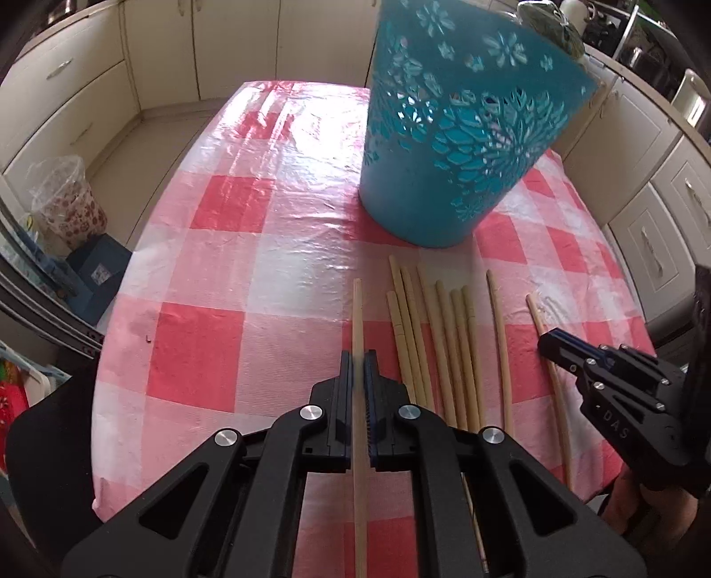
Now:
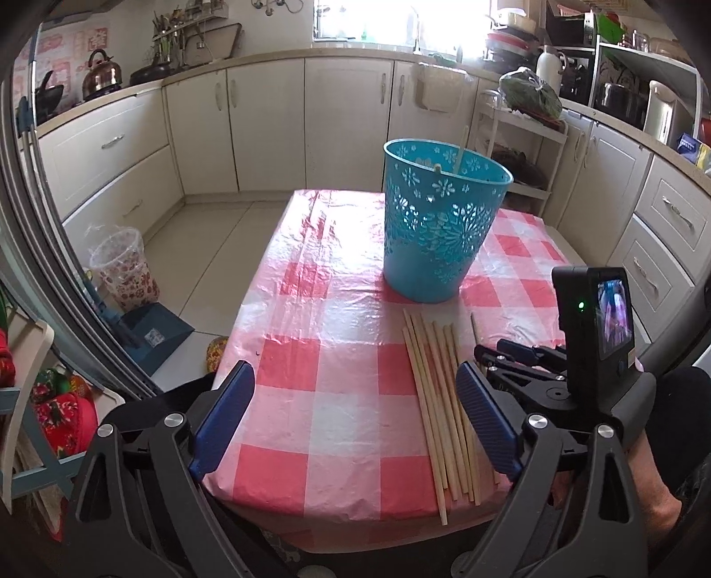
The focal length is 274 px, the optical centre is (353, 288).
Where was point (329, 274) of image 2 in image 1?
[272, 191]
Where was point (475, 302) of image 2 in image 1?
[494, 252]
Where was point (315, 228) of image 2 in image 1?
[262, 125]
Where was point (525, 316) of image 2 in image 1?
[555, 283]
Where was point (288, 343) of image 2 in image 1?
[193, 320]
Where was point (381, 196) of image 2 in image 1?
[364, 90]
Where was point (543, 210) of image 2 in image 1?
hidden
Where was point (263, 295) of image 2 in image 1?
[165, 232]
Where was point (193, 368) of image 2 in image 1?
hidden
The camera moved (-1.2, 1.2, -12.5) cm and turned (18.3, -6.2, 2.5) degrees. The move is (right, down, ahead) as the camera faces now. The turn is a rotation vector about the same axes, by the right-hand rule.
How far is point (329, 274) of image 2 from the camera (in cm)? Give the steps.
Match in image 1: (272, 191)
Lens distortion: too large to triangulate
Estimated depth ≈ 33.5 cm
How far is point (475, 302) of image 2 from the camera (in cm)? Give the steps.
Match in image 1: (494, 252)
Lens distortion: too large to triangulate
Estimated depth ≈ 31.6 cm
